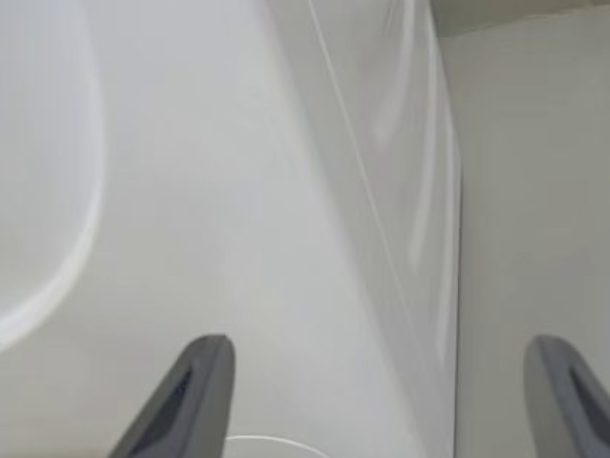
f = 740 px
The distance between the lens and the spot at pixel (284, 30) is 26.5 cm.
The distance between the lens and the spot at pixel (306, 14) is 28.8 cm.
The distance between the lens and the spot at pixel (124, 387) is 42.5 cm.
